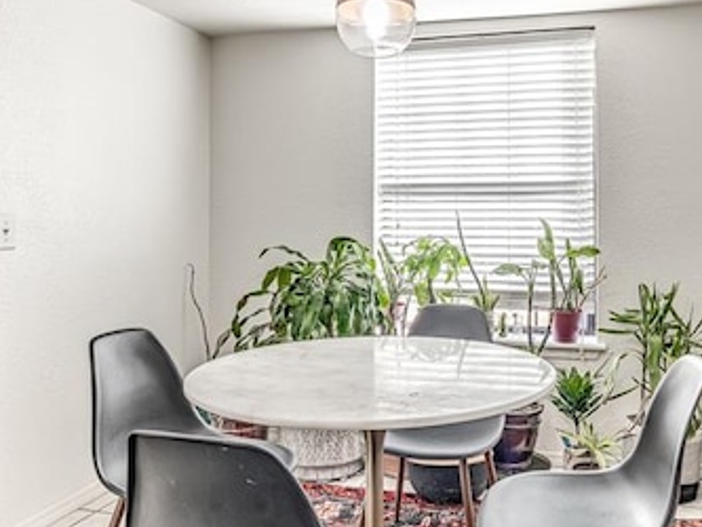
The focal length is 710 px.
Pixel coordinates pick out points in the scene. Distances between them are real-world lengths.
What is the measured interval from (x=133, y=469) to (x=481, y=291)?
2.48 m

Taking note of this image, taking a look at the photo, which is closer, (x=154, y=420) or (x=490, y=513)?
(x=490, y=513)

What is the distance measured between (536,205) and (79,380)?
2296 millimetres

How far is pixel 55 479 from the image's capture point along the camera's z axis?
3169mm

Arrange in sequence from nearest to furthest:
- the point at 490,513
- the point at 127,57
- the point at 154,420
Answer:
the point at 490,513
the point at 154,420
the point at 127,57

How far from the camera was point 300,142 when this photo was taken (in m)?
3.97

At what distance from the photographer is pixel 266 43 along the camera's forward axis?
4.01m

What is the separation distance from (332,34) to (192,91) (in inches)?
32.6

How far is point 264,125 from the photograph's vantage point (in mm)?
4045

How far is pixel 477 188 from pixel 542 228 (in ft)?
1.33

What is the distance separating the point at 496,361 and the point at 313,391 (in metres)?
0.63

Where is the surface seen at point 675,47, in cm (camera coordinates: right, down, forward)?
(158, -105, 324)

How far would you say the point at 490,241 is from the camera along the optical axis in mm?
3679

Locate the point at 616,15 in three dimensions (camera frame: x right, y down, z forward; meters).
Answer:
(1.32, -1.23, 3.34)

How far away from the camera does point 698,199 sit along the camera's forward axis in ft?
10.6

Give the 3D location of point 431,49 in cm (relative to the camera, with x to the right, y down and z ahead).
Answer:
(44, -115, 373)

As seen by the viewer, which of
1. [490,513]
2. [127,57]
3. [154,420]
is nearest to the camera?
[490,513]

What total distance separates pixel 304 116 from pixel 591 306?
186 cm

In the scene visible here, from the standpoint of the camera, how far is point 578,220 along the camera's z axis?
11.5 feet

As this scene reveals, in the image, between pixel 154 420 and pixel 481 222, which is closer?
pixel 154 420

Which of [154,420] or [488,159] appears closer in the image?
[154,420]

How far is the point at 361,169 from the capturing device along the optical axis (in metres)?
3.85

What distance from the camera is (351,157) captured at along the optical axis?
387cm
